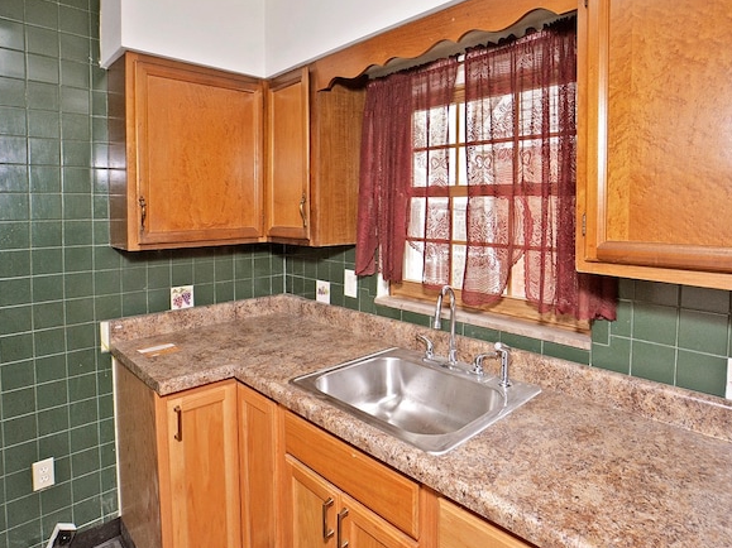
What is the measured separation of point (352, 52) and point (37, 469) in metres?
1.96

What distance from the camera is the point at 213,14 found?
1942 millimetres

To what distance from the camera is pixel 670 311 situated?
4.20 feet

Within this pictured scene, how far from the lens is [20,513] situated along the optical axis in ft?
5.98

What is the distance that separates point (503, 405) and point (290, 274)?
1.43m

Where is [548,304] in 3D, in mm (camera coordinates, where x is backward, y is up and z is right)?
(-1511, -95, 557)

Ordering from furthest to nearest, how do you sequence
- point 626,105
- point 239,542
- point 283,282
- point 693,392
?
point 283,282
point 239,542
point 693,392
point 626,105

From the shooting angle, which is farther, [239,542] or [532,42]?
[239,542]

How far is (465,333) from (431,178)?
1.89ft

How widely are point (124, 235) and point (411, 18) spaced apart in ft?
4.19

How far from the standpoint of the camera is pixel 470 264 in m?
1.69

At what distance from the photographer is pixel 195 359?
5.87 feet

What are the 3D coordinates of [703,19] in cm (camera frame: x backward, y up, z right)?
(-95, 48, 64)

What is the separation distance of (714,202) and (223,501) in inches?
68.2

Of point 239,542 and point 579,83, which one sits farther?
point 239,542

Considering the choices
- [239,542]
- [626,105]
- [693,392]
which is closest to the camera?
[626,105]

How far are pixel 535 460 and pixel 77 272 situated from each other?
5.80ft

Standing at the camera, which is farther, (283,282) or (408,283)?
(283,282)

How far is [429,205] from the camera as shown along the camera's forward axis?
1832 millimetres

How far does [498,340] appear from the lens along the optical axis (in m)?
1.65

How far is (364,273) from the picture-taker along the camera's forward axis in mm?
2075

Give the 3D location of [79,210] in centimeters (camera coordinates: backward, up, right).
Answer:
(-189, 25, -112)

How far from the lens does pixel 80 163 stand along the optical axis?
74.3 inches
